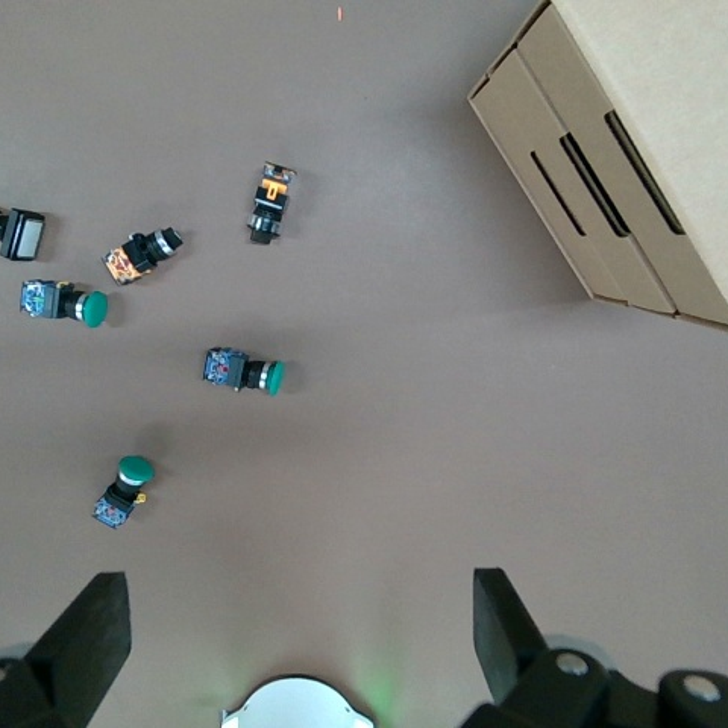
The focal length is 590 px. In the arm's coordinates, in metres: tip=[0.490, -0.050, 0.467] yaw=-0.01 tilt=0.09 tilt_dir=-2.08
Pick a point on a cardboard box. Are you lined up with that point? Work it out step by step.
Cardboard box: at (651, 125)
Spot straight below the gripper: (345, 335)
Gap right in the picture: about 0.186 m
Gap up in the picture: about 0.161 m
Picture right, in the arm's axes = (cos(yaw), sin(yaw)) = (cos(-0.01), sin(-0.01)) = (1.000, -0.010)
Picture up, in the arm's axes = (-sin(yaw), cos(yaw)) = (0.010, 1.000)
Move = gap right * picture right + gap up * picture up = 0.186 * (1.000, -0.010) + 0.161 * (0.010, 1.000) = (0.188, 0.159) m
Goal = tip + move = (0.490, -0.050) + (0.188, 0.159) = (0.678, 0.109) m
Length of the move = sqrt(0.188^2 + 0.159^2) = 0.246 m
Lined up (within 0.02 m)? 0.246 >= 0.02, so no
